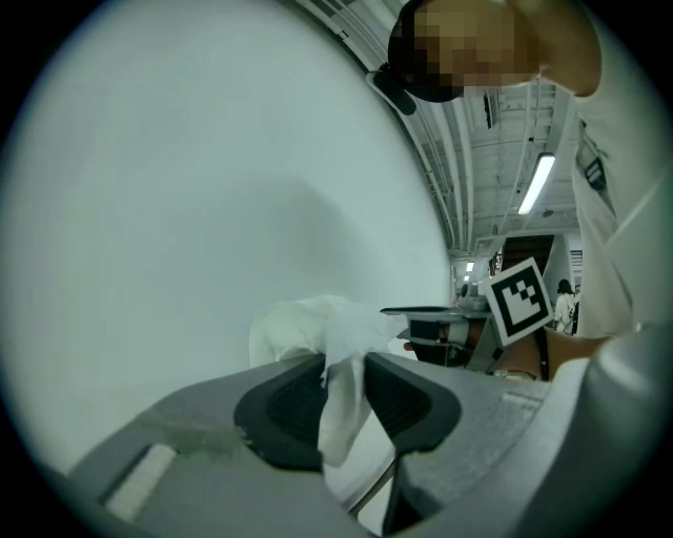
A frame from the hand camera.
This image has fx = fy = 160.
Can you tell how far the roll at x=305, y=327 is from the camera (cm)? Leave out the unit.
9.8
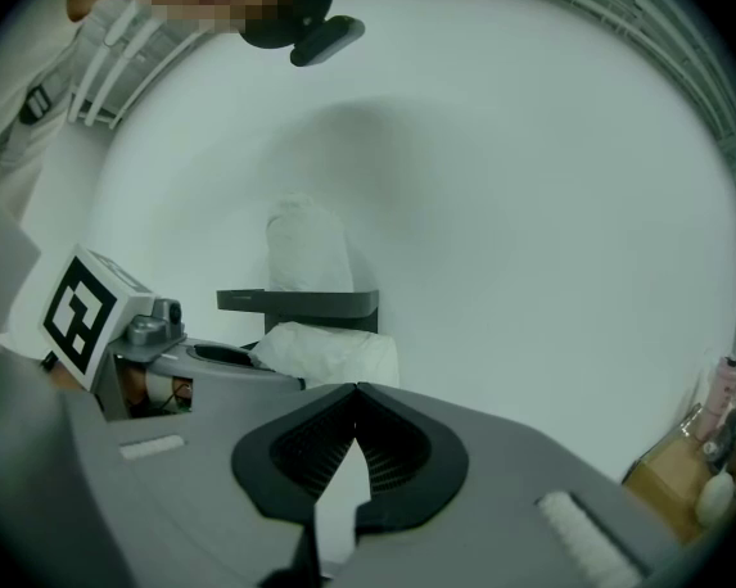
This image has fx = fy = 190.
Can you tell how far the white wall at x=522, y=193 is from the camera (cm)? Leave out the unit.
19.9
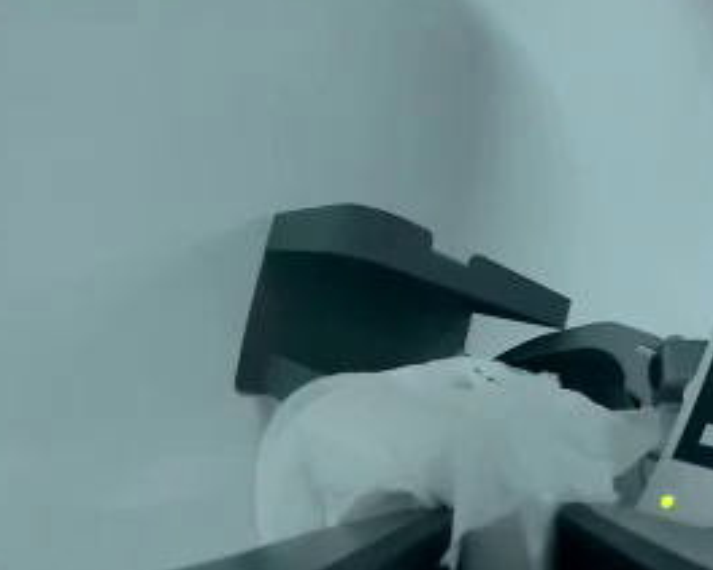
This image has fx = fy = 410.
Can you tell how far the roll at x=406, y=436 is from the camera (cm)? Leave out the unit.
9.1
